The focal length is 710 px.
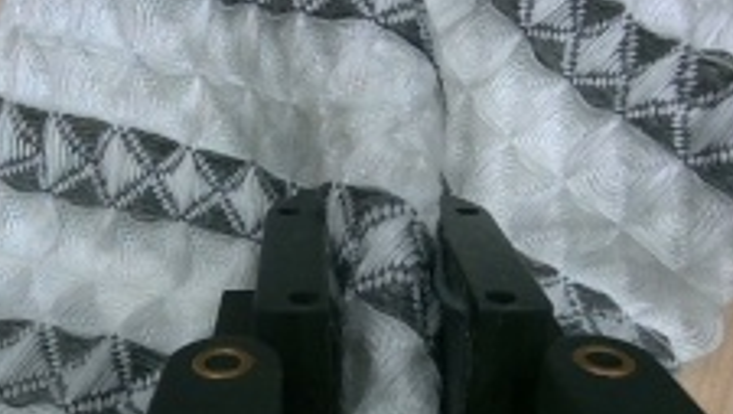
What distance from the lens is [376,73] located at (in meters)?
0.11

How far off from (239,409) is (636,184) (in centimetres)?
7.0

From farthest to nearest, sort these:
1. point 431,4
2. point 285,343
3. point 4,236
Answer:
point 431,4
point 4,236
point 285,343

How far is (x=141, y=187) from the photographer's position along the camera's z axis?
4.15 inches

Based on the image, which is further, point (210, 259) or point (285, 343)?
point (210, 259)

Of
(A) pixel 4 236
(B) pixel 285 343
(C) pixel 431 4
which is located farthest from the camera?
(C) pixel 431 4

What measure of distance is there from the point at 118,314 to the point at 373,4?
5.9 centimetres

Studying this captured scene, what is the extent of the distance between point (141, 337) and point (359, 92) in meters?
0.05

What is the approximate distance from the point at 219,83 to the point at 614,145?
6.1cm

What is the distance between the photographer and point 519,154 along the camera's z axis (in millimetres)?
111

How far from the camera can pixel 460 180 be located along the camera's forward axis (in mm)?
110

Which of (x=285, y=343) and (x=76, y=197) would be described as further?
(x=76, y=197)

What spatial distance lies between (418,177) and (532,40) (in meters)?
0.03

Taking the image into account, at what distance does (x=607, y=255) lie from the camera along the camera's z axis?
0.341 ft

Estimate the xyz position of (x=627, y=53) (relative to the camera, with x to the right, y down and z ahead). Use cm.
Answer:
(4.0, -2.3, 11.3)

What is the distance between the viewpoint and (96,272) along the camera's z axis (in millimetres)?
100

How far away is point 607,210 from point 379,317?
40 mm

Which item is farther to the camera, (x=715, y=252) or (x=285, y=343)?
(x=715, y=252)

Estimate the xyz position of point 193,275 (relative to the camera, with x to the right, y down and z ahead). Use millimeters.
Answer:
(-25, 10, 102)

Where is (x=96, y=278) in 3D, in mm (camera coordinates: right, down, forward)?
(-39, 10, 100)

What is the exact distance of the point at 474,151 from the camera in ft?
0.37

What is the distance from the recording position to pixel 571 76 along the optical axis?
11.4 cm

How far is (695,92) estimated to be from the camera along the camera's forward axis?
10.9 cm
